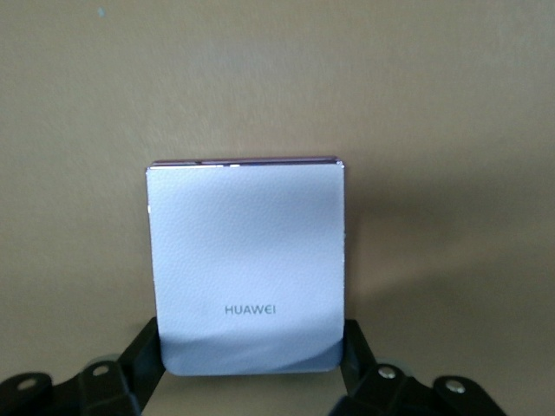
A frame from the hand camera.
What is the distance between the camera and point (26,375)?
Options: 157 mm | 105 mm
=> 105 mm
What is the distance between the camera and the flat lavender phone slab at (247,269)?
Options: 128 mm | 82 mm
=> 128 mm
What is the distance between the camera and point (186,198)?
Options: 217 mm | 124 mm | 71 mm
=> 124 mm
What is the distance between the camera and point (66,99)?
Options: 145 mm | 259 mm | 464 mm
=> 145 mm
